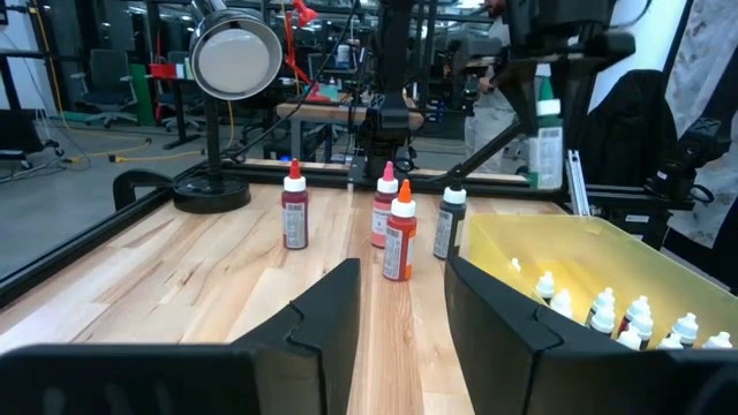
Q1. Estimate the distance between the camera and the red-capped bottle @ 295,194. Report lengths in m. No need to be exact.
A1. Approx. 0.48 m

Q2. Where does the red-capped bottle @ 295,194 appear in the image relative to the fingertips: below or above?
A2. Above

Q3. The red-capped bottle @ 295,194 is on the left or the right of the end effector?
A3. Left

